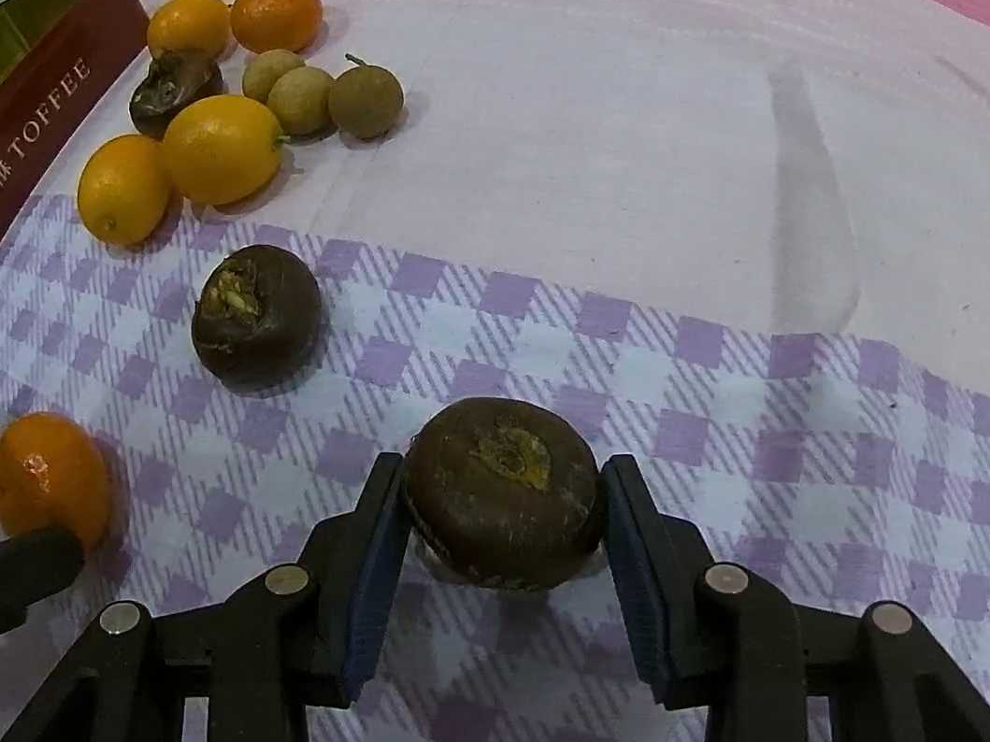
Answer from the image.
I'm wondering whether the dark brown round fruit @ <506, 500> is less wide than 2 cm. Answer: Nope
